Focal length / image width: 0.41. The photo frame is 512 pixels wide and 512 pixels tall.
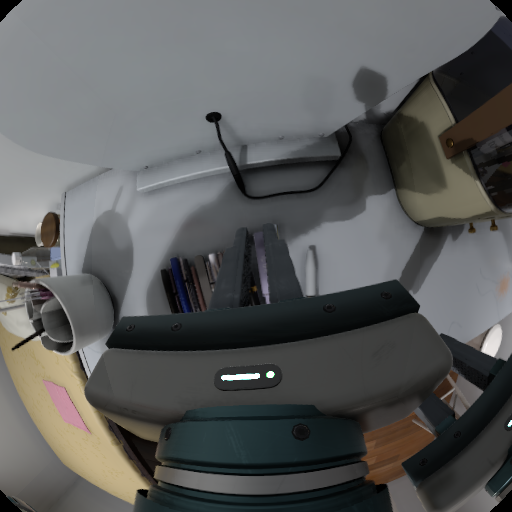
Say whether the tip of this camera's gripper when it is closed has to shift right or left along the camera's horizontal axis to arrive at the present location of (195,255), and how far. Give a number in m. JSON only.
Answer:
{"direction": "left", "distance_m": 0.076}

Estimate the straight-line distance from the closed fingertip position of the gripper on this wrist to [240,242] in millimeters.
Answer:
43

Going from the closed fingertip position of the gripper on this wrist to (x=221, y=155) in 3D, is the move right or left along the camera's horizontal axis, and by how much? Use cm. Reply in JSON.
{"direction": "left", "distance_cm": 4.3}

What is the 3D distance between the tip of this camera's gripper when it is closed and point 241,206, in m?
0.059

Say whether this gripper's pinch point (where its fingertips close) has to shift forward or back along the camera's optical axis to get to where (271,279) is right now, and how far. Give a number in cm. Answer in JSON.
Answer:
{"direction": "back", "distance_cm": 9.3}

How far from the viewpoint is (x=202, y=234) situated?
25.1 centimetres

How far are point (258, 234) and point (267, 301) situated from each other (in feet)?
0.251

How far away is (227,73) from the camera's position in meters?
0.111

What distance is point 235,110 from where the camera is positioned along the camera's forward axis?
16.0 centimetres

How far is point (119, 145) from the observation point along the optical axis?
16.8 cm

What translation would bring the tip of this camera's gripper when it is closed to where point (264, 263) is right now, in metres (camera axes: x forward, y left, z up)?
(0.023, -0.009, -0.028)

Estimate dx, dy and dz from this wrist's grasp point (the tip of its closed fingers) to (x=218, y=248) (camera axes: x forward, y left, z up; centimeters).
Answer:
(4.2, 4.6, -1.0)

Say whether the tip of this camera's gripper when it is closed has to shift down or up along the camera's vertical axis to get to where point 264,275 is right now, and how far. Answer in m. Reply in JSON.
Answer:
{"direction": "down", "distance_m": 0.041}

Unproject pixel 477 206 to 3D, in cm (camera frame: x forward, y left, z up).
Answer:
(11.1, -20.5, 4.6)

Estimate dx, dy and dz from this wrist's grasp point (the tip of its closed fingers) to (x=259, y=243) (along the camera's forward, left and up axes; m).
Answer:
(0.024, -0.003, -0.006)

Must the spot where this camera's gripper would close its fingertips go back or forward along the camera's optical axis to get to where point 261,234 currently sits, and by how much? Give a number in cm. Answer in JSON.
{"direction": "forward", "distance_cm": 2.4}

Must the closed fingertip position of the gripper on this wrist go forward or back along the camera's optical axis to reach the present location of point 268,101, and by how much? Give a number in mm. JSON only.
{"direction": "back", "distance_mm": 56}

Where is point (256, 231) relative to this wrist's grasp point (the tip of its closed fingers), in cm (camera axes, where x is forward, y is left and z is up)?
(3.8, 0.0, 1.0)
